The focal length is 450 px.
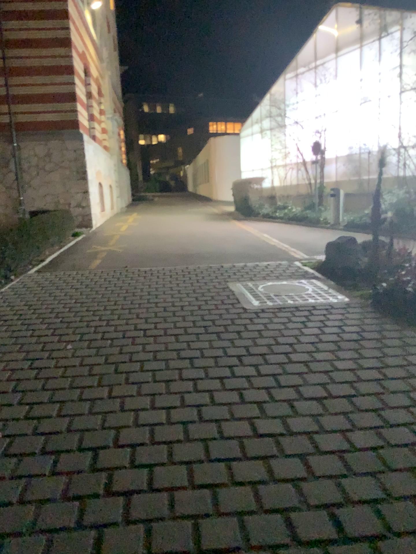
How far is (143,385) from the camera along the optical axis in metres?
3.25

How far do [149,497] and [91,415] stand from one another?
90 centimetres

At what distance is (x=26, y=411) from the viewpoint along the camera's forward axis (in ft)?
9.62

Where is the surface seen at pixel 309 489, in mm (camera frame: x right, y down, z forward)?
(482, 1025, 2131)

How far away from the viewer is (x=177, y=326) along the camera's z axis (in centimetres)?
452

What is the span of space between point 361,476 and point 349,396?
841 millimetres

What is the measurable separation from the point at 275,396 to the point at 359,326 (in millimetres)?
1713

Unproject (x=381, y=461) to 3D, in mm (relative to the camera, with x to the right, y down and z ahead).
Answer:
(897, 979, 2338)

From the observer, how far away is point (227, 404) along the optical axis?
2957mm

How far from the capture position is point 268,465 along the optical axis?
91.3 inches

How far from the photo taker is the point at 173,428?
2.68 m

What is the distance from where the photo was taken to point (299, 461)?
2.35m

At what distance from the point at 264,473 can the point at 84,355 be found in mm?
2097

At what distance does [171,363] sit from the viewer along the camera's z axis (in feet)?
11.9

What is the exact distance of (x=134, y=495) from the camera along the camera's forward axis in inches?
82.9

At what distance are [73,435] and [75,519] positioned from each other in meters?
0.71

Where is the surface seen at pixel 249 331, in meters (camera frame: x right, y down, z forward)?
(0.40, 0.58, 4.35)
